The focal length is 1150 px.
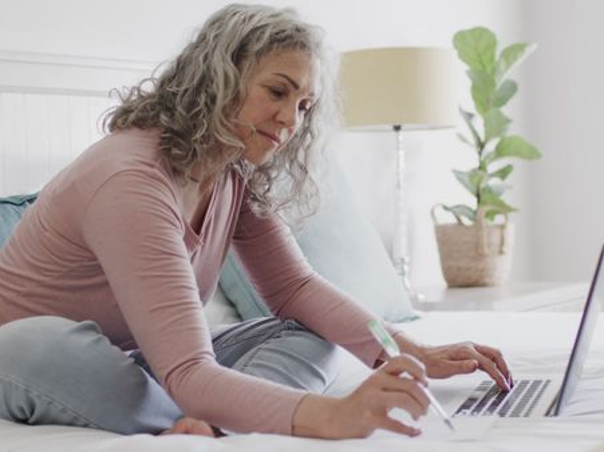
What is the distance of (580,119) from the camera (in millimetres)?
4357

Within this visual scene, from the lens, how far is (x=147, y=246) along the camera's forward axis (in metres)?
1.37

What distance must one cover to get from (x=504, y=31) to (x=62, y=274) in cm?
308

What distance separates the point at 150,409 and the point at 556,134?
10.7 feet

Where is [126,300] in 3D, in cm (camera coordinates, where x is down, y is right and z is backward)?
(9, -21, -138)

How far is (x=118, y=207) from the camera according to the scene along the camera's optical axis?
140cm

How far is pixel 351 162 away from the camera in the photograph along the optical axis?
11.4 ft

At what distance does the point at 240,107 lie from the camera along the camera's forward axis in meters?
1.60

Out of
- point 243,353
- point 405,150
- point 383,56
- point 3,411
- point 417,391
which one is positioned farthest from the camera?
point 405,150

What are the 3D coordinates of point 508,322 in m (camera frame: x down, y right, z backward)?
(0.21, 0.44, -2.44)

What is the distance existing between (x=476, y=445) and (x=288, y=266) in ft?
2.37

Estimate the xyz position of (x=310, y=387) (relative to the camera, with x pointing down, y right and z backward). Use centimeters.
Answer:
(23, 1, -164)

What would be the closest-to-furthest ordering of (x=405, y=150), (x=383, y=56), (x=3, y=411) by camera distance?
(x=3, y=411) < (x=383, y=56) < (x=405, y=150)

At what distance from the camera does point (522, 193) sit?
14.6ft

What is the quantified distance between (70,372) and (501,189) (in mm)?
2415

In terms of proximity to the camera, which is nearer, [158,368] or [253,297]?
[158,368]

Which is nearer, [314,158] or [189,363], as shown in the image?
[189,363]

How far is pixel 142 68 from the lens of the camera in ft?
8.71

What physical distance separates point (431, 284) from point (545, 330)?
5.27 ft

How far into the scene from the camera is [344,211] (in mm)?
2654

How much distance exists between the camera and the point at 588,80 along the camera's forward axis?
4.32 m

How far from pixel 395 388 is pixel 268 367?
0.45 metres

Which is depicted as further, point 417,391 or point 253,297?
point 253,297
